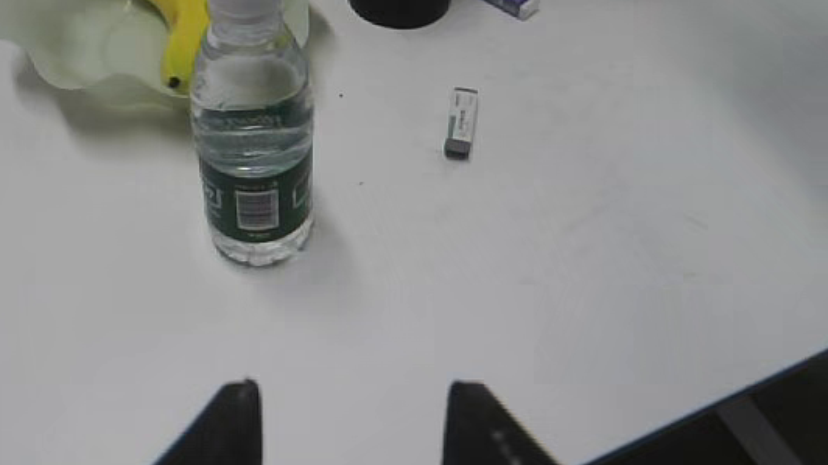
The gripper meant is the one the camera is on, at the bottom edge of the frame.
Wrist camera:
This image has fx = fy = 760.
The gripper tips — how far from the bottle? Give it in meters. Leave out the unit.
=> 0.235
